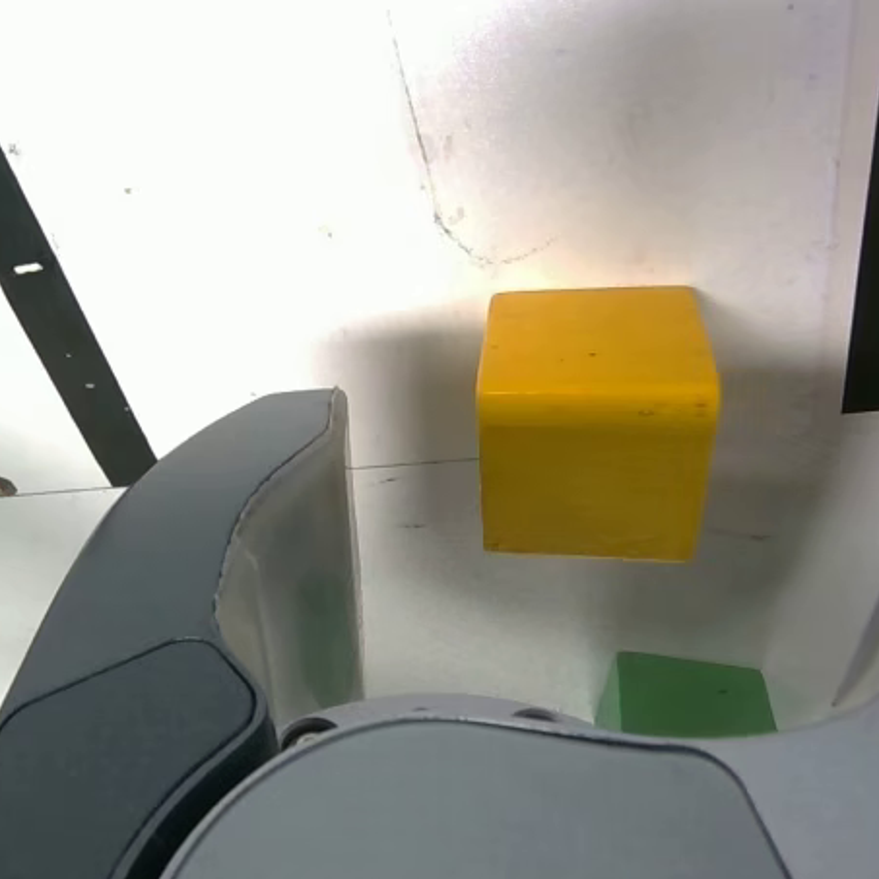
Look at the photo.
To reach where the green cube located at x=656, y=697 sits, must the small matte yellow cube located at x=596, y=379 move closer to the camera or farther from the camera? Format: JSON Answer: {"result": "farther"}
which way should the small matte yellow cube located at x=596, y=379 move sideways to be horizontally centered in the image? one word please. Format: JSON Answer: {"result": "left"}
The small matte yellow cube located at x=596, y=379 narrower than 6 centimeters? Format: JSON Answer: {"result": true}
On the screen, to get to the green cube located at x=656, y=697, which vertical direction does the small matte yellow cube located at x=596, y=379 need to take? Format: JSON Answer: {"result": "down"}
